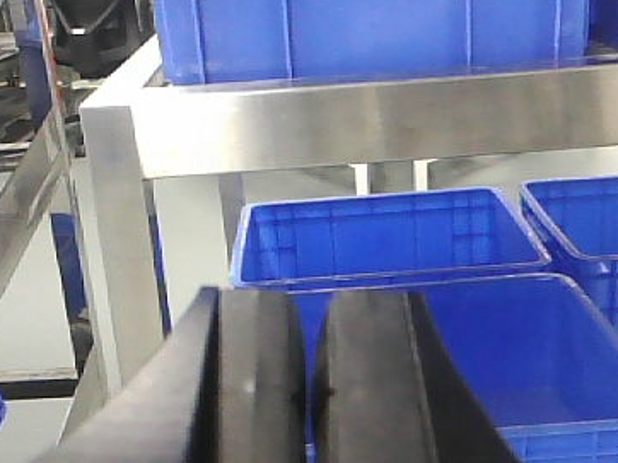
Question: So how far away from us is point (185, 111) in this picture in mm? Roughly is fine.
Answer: about 578 mm

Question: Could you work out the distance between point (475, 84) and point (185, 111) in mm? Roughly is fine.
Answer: about 200 mm

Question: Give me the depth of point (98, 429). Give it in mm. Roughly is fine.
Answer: about 83 mm

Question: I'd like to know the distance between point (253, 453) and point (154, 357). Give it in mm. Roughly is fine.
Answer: about 19 mm

